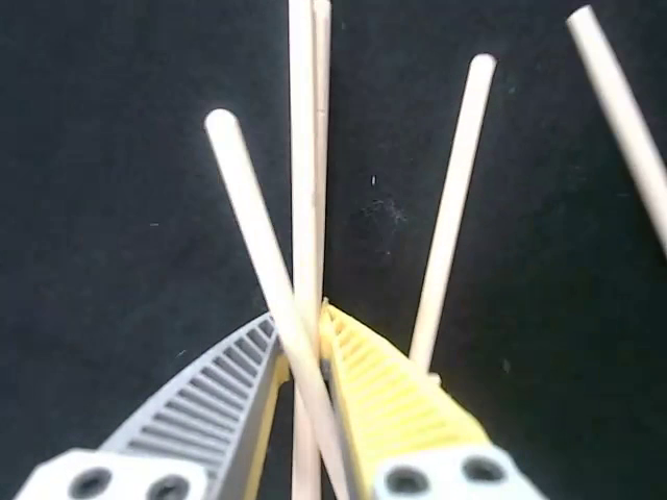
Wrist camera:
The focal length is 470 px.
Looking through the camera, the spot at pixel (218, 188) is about 0.129 meters away.
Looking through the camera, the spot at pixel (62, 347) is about 0.137 meters away.
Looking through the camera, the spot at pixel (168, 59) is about 0.127 meters away.
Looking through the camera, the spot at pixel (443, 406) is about 0.092 meters away.
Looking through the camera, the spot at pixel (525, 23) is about 0.117 meters away.
